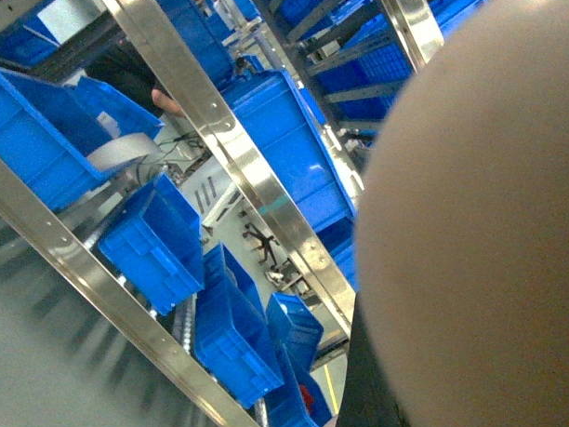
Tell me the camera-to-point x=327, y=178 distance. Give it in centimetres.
About 91.9 centimetres

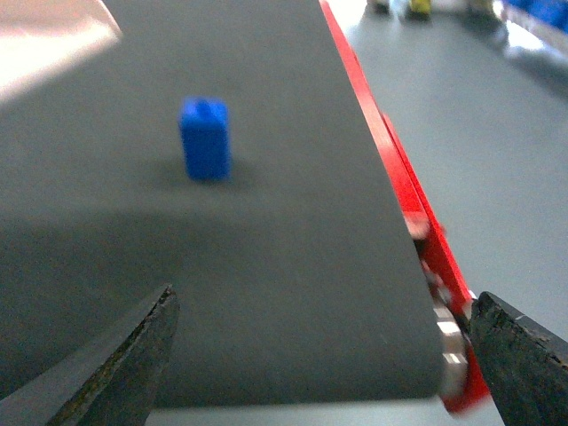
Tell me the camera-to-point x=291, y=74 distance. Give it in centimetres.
About 62.0 centimetres

